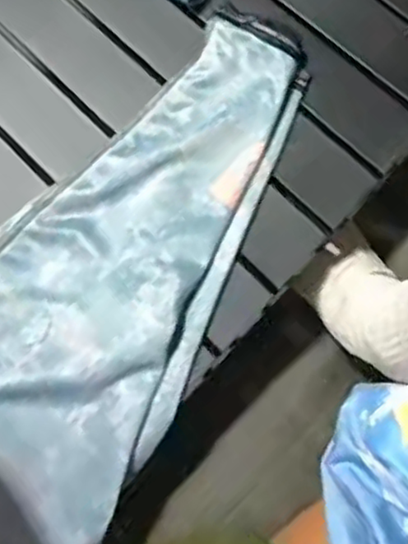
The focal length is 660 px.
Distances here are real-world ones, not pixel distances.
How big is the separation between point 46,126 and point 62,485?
249 mm

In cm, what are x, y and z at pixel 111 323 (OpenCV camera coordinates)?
(-6.3, 3.1, 45.7)

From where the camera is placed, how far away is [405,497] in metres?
0.47

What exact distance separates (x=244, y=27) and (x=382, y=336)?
0.816 feet

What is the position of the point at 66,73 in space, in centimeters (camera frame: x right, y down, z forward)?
(-11.0, -15.8, 50.2)

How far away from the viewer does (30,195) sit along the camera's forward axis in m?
0.49

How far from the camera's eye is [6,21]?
1.670 feet

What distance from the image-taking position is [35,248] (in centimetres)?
47.1

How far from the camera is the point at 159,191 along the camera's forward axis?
47.9 centimetres

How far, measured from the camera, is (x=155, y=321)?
1.483 ft

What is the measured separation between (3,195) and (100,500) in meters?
0.22

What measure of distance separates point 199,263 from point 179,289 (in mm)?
22

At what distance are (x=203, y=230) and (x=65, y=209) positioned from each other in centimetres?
10.1

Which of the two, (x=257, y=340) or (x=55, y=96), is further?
(x=257, y=340)

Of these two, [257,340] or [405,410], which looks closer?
[405,410]

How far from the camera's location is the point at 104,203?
18.73 inches

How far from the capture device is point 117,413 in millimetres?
461

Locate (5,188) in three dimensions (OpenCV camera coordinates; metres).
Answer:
(-0.149, -0.063, 0.488)

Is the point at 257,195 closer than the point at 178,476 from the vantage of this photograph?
Yes

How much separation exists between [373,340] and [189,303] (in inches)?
5.39

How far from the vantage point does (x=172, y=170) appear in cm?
47.9
